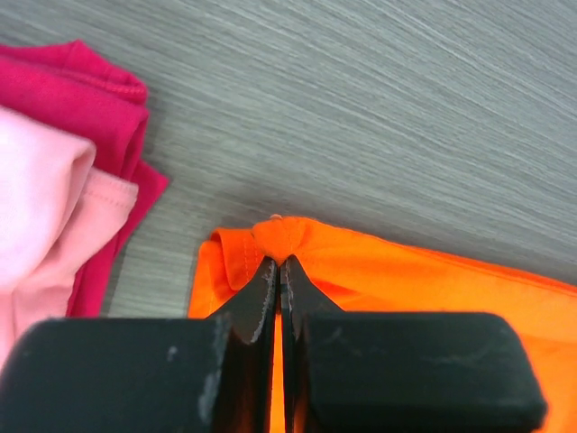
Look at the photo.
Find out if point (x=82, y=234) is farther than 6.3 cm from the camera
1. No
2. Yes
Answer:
2. Yes
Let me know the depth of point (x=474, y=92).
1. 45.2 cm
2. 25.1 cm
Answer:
2. 25.1 cm
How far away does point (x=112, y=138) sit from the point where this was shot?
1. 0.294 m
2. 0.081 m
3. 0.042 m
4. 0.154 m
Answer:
4. 0.154 m
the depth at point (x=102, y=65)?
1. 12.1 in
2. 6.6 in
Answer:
2. 6.6 in
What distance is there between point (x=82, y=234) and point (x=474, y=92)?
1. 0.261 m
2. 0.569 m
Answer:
1. 0.261 m
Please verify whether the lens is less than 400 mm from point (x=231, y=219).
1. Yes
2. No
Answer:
1. Yes
